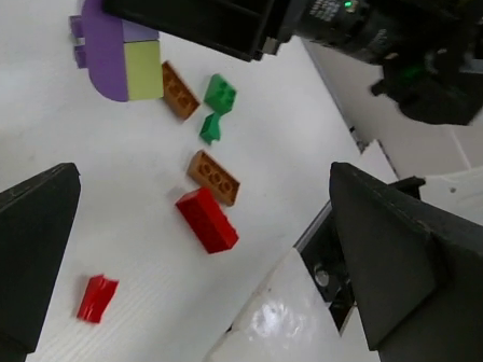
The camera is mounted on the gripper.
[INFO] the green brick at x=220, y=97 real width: 3.9 cm
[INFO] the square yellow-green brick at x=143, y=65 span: 3.0 cm
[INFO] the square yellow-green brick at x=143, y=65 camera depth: 21.6 cm
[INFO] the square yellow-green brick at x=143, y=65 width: 1.8 cm
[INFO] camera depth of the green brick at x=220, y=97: 50.9 cm
